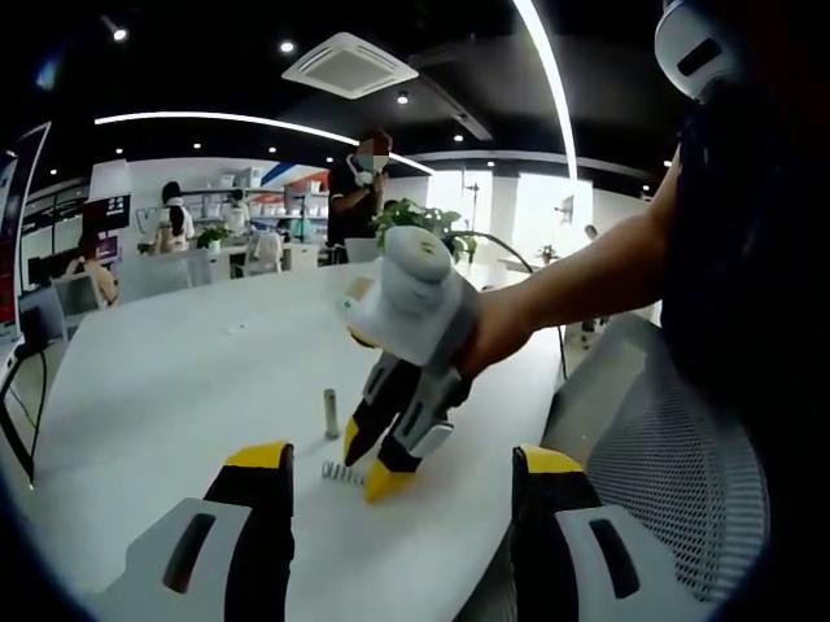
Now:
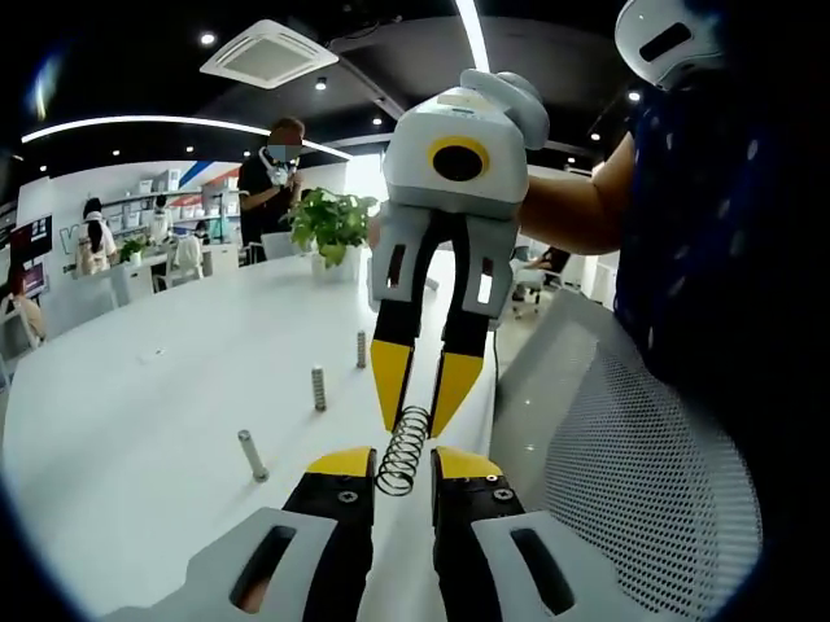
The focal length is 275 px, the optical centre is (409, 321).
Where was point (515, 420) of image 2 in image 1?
[566, 425]
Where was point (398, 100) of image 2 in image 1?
[479, 118]
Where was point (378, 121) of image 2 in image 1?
[459, 137]
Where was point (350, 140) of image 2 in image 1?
[432, 155]
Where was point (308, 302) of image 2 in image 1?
hidden
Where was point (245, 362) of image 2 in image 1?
[328, 345]
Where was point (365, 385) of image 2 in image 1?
hidden
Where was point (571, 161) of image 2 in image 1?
[645, 189]
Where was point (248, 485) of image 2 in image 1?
[319, 441]
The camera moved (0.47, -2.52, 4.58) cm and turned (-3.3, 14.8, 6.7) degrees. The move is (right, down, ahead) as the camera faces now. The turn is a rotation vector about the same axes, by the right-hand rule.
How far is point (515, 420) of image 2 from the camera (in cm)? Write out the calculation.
Same point in image 1: (566, 425)
Lens distortion: too large to triangulate
Estimated depth: about 31.2 cm
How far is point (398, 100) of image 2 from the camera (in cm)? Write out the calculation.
Same point in image 1: (479, 118)
Lens distortion: too large to triangulate
Estimated depth: about 319.7 cm
